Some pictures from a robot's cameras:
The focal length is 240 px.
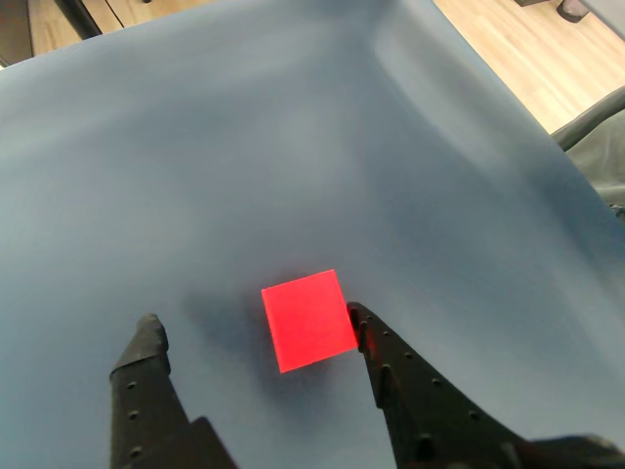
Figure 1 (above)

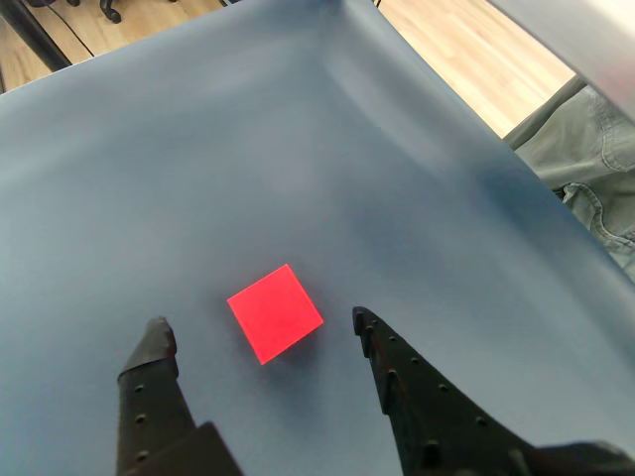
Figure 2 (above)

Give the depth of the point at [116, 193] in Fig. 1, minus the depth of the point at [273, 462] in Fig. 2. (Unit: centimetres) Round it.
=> 2 cm.
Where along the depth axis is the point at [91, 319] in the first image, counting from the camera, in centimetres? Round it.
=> 14 cm.
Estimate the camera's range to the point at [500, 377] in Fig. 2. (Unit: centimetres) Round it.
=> 15 cm.
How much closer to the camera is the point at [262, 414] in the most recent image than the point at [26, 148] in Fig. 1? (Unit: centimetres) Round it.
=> 2 cm.
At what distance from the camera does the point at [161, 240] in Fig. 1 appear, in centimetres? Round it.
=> 15 cm.
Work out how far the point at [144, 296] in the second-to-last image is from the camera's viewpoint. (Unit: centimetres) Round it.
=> 14 cm.
